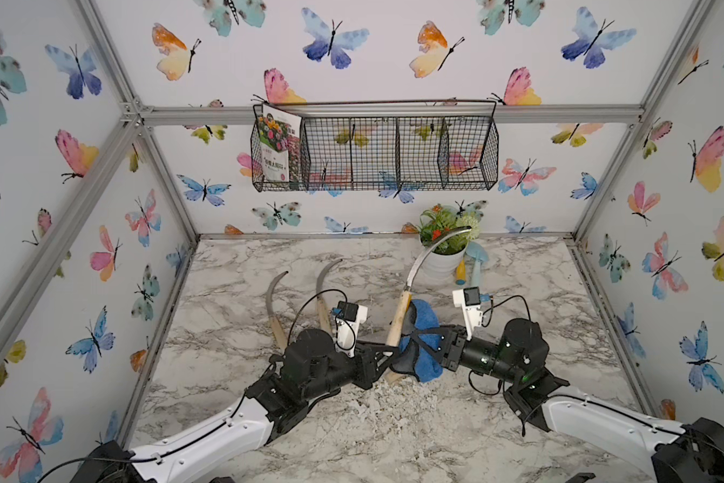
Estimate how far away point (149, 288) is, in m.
1.059
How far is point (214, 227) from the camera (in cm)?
124.9
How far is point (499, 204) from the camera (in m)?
1.174
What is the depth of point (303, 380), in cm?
61.4
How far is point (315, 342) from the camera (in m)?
0.616
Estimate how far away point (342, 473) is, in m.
0.816
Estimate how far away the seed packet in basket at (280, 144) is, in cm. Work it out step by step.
Endpoints: (280, 108), (280, 181)
True span ≈ 15.5 cm
Span in the image = 181 - 108 = 73 px
Focal length ≈ 410 px
Depth = focal length · true span / span in the image = 410 · 15.5 / 73 = 87.1 cm
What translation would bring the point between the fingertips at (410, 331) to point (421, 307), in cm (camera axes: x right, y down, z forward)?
2.1, -4.5, 0.1
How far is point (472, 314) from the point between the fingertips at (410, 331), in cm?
11.9
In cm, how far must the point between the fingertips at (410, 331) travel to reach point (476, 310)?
12.8
